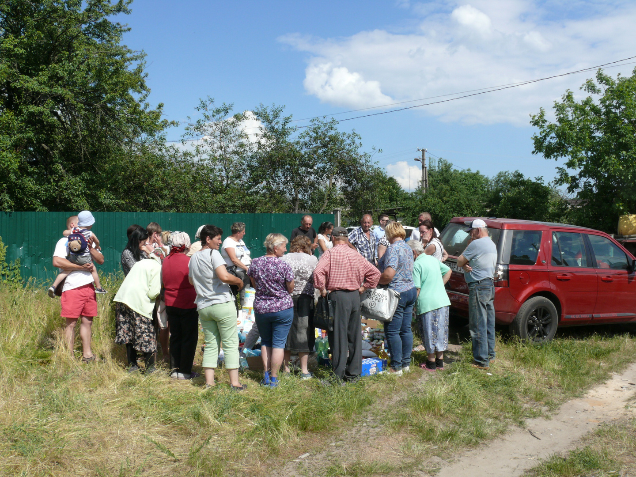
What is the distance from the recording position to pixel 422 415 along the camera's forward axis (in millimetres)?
4410

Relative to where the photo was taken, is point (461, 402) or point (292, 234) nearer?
point (461, 402)

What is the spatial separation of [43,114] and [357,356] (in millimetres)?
10757

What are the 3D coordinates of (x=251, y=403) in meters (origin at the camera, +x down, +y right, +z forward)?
(1.51, -0.61, 4.36)

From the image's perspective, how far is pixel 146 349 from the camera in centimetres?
518

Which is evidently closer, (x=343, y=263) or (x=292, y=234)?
(x=343, y=263)

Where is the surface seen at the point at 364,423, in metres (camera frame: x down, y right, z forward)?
(1.67, 0.42, 4.32)

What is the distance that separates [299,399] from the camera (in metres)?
4.50

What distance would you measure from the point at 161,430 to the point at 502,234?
486cm

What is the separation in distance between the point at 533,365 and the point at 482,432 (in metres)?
2.01

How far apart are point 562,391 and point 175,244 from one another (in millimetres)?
4488

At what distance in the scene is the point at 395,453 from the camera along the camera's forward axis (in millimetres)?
3762

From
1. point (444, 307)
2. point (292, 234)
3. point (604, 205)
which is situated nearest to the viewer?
point (444, 307)

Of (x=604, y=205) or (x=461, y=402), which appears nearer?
(x=461, y=402)

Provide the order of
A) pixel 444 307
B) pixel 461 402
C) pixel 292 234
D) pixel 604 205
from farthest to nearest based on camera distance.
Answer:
pixel 604 205
pixel 292 234
pixel 444 307
pixel 461 402

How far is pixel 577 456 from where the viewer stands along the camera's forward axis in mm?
3703

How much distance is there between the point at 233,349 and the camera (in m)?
4.90

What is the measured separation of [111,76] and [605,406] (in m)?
13.2

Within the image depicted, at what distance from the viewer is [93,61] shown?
1229 centimetres

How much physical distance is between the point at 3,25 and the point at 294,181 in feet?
30.0

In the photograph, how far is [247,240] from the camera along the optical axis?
11.8 m

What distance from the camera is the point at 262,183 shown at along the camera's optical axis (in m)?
15.7

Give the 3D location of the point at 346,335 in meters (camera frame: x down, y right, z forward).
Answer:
(1.02, 0.30, 5.07)
